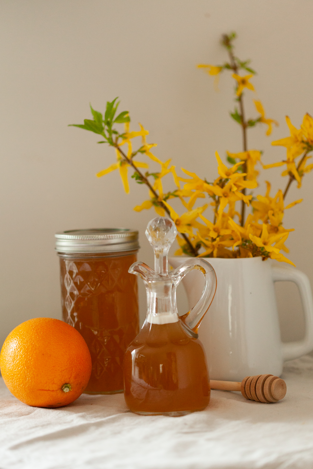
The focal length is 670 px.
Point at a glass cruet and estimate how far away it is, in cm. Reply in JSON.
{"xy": [167, 336], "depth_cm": 50.0}
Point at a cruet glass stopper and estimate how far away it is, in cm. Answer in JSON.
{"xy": [161, 241], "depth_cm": 51.1}
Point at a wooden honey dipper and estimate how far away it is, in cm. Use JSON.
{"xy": [255, 388], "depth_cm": 51.6}
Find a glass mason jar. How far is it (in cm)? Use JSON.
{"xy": [100, 297], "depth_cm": 56.7}
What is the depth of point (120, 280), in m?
0.573
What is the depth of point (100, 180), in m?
0.691
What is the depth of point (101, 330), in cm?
56.9
